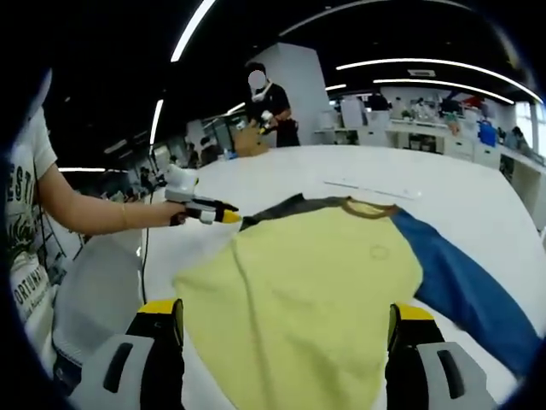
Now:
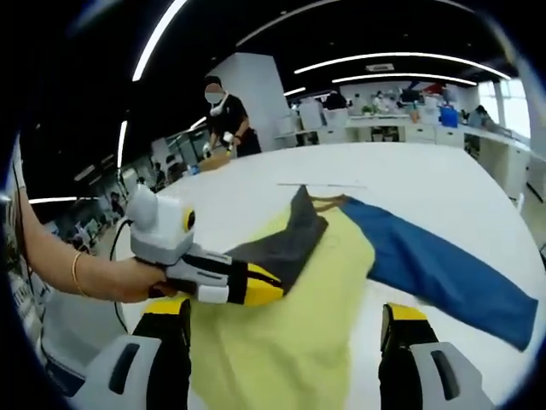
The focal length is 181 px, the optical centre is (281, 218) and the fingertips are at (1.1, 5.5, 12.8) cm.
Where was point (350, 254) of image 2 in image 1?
[398, 270]
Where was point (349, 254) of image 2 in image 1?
[397, 270]
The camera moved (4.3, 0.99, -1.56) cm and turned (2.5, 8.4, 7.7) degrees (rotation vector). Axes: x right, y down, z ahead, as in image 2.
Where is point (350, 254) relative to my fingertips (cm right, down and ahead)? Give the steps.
Same point in image 1: (398, 270)
Lens distortion: too large to triangulate
Depth ~ 22.7 cm
Right of the camera ~ 9.2 cm
Down from the camera ~ 4.8 cm
From the fingertips = (right, down, depth) - fingertips = (9.2, 4.8, 22.7) - (1.1, 5.5, 12.8) = (8.1, -0.7, 9.9) cm
Between the fingers? no
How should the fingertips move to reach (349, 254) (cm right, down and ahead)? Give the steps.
Same point in image 1: (397, 270)
Lens distortion: too large to triangulate
Depth ~ 22.8 cm
Right of the camera ~ 9.1 cm
Down from the camera ~ 4.9 cm
From the fingertips = (right, down, depth) - fingertips = (9.1, 4.9, 22.8) - (1.1, 5.5, 12.8) = (8.0, -0.6, 10.0) cm
Between the fingers? no
